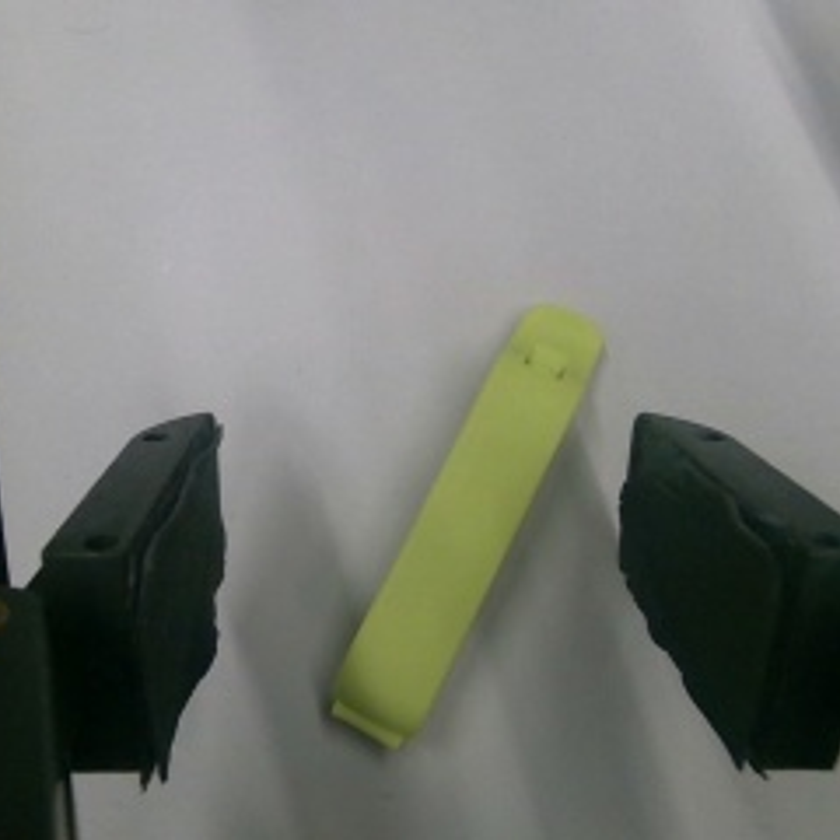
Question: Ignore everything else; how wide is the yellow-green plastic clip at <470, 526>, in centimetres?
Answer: 1.3 centimetres

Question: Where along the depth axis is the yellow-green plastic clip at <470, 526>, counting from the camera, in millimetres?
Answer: 106 millimetres

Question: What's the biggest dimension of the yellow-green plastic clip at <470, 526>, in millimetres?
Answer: 68 millimetres

